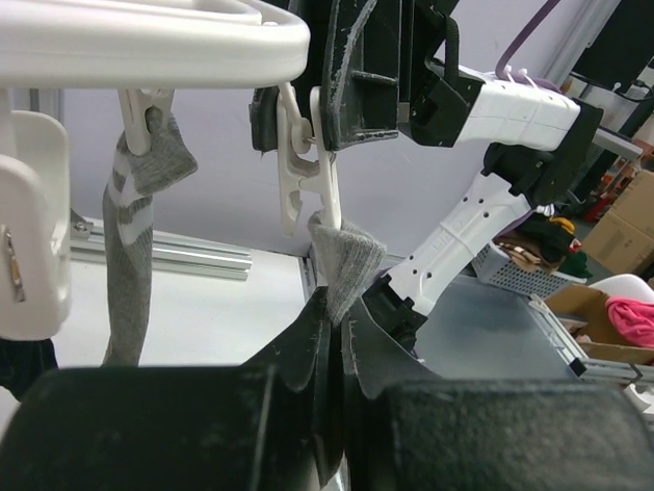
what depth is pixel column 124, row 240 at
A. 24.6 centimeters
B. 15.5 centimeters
B. 15.5 centimeters
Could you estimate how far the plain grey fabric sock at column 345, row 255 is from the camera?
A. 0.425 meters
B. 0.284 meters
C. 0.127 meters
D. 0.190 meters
C. 0.127 meters
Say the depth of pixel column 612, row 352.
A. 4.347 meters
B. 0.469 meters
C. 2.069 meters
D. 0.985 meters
D. 0.985 meters
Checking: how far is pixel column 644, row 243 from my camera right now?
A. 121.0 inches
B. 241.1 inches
A. 121.0 inches
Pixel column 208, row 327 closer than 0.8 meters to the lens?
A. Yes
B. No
A. Yes
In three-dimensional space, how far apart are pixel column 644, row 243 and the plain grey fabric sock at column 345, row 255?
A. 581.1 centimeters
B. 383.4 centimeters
B. 383.4 centimeters
